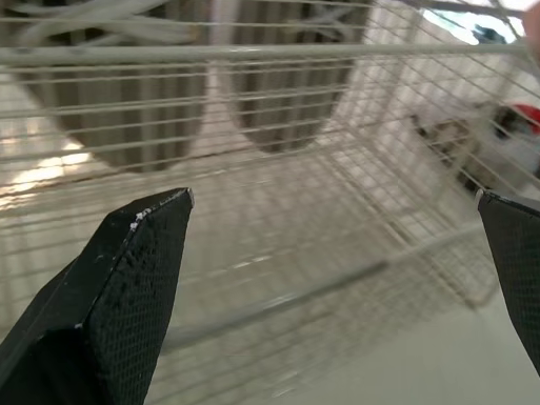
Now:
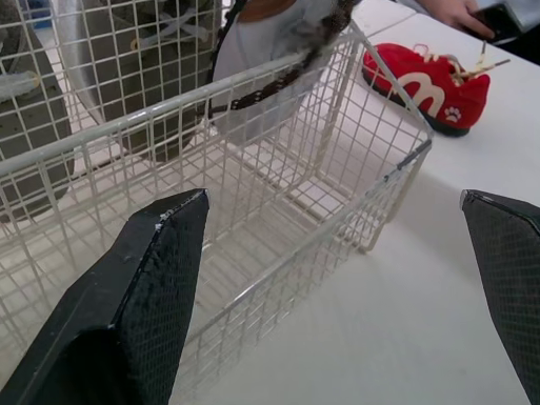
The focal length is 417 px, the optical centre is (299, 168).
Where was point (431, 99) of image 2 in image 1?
out of view
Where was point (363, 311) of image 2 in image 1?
[459, 375]
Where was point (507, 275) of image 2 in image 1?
on the gripper
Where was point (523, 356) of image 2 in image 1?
on the gripper
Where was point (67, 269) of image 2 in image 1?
hidden
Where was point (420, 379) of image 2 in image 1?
out of view
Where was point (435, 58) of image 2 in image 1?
out of view
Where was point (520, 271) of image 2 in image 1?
on the gripper
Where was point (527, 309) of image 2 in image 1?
on the gripper
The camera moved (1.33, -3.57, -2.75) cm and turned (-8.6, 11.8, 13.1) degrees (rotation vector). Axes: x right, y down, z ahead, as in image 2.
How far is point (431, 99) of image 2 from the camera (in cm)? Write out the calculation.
Match in image 1: out of view, so can't triangulate
Depth by eye ≈ 43.3 cm
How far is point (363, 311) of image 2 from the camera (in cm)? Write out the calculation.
Match in image 1: (459, 375)
Lens distortion: small
Without the rotation = (459, 375) rotated by (8.6, -11.8, -13.1) degrees = (392, 265)
Disparity in y = 265 − 311 = -46 px
Pixels from centre = 265 − 168 = 97 px
Depth = (focal length × move down − pixels from centre × move ahead) ÷ disparity = (417 × (-3.57) − 97 × (-2.75)) ÷ (-46) = (-1488.69 − (-266.75)) ÷ (-46) = -1221.94 ÷ (-46) = 26.6 cm
